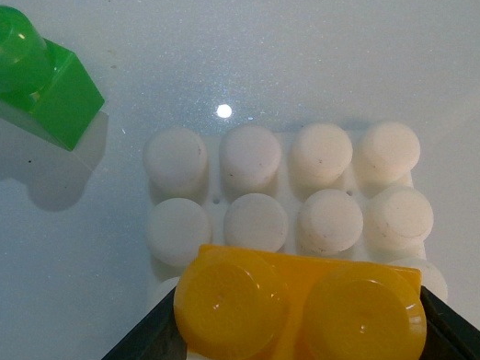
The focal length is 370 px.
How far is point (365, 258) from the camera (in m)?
0.164
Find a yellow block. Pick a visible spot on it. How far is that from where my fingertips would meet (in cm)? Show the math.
Where the fingertips would meet: at (295, 299), depth ≈ 10.2 cm
Yellow block: at (330, 318), depth ≈ 7.9 cm
Forward = object depth - fingertip depth = 7.9 - 10.2 = -2.3 cm
Right of the fingertips ≈ 0.6 cm
Down from the fingertips ≈ -0.1 cm
Straight-line distance = sqrt(forward^2 + right^2 + down^2) = sqrt((-2.3)^2 + 0.6^2 + (-0.1)^2) = 2.4 cm
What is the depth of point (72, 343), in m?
0.160
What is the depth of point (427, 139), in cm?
19.7
